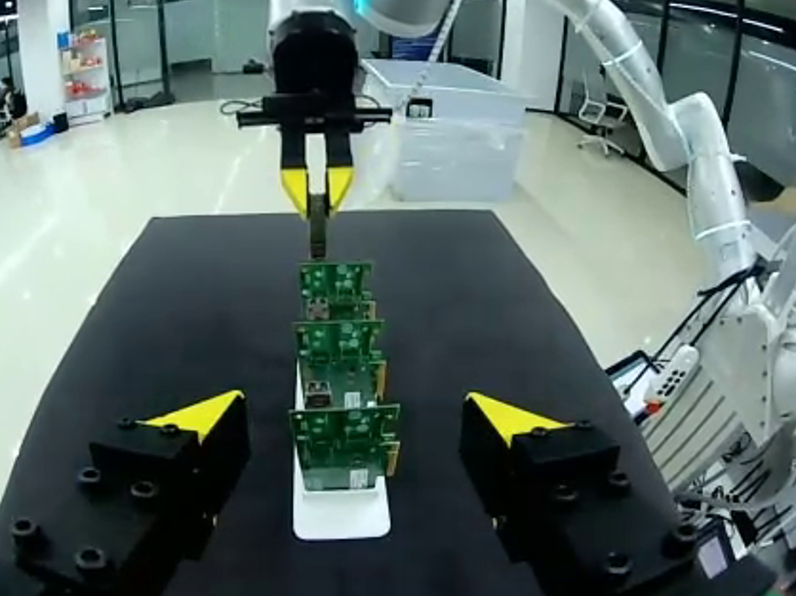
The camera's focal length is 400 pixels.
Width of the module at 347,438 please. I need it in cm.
6.9
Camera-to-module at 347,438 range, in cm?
23.6
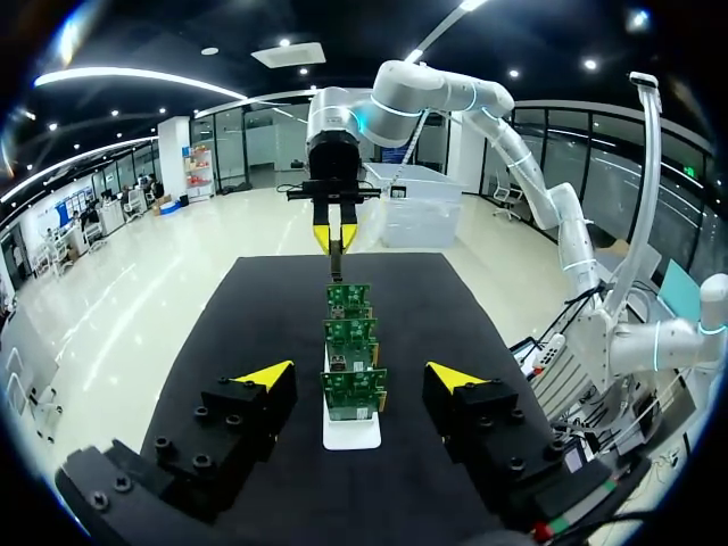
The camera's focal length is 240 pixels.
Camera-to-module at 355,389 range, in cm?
23.6
